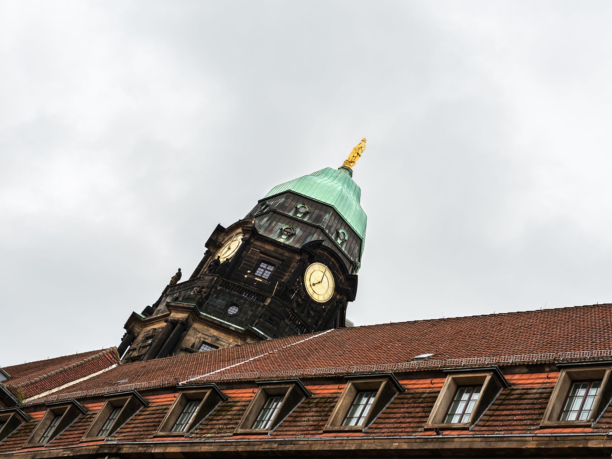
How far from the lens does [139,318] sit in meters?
47.6

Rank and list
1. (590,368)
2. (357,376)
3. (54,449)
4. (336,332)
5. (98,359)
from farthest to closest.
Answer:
1. (98,359)
2. (336,332)
3. (54,449)
4. (357,376)
5. (590,368)

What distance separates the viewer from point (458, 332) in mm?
26685

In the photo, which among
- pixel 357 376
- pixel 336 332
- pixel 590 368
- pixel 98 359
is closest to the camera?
pixel 590 368

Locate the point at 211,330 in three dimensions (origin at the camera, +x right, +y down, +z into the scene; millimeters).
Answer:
(-5090, 5435, 45064)

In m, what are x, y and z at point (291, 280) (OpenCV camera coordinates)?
(-0.85, 2.93, 47.68)

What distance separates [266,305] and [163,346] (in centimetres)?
610

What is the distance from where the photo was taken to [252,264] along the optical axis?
160 feet

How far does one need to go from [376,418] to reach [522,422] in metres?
3.74

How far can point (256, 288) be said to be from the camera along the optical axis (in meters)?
47.1

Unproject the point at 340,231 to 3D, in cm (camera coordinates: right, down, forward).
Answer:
(226, 16, 5388)

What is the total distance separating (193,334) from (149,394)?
61.4 ft

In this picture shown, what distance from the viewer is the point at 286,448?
63.2 feet

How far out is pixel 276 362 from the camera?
2780 cm

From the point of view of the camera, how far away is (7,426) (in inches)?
1124

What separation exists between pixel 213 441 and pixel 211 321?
24.4 metres

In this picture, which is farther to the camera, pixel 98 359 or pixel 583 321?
pixel 98 359

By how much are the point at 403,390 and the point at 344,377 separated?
198cm

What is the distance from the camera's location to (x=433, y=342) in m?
25.8

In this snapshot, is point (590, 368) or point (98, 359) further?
point (98, 359)

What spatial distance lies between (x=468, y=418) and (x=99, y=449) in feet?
35.9

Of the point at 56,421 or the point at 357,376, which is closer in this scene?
the point at 357,376

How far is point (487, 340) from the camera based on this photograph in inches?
949
